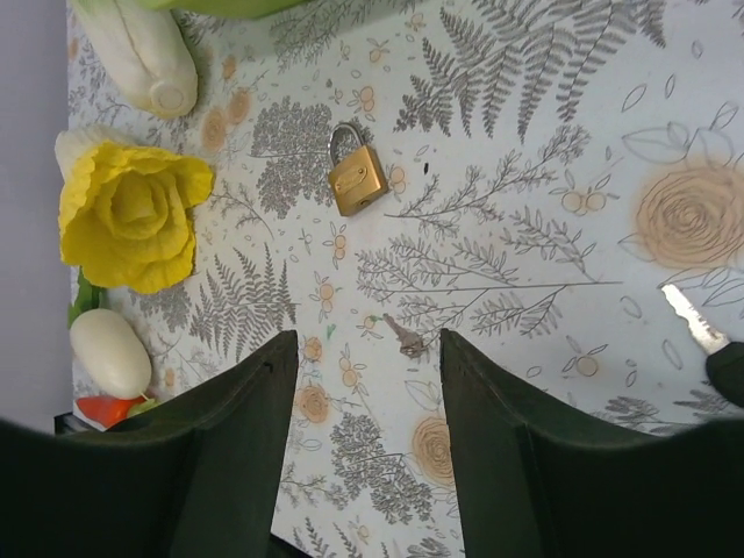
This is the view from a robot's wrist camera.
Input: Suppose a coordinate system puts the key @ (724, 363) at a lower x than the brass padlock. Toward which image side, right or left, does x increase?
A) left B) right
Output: A)
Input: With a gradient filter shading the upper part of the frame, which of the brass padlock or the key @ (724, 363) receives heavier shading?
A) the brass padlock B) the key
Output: A)
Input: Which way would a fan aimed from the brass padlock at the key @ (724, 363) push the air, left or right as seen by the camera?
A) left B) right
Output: B)
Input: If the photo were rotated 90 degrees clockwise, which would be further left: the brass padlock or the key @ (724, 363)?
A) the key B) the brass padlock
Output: A)
